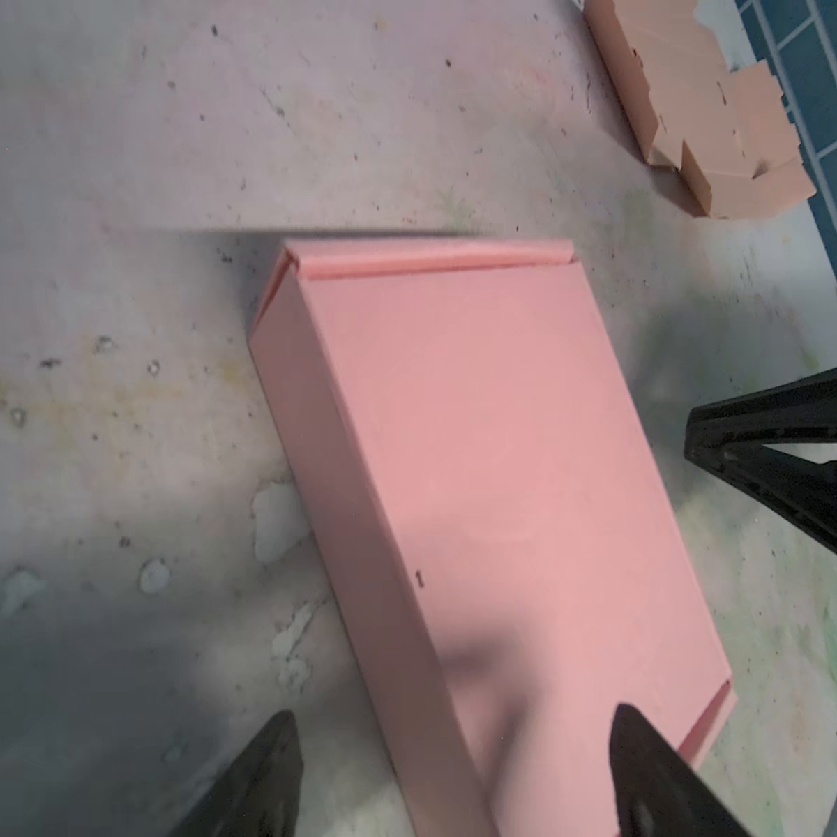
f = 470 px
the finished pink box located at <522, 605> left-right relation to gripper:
right
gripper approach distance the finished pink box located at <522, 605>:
0.025 meters
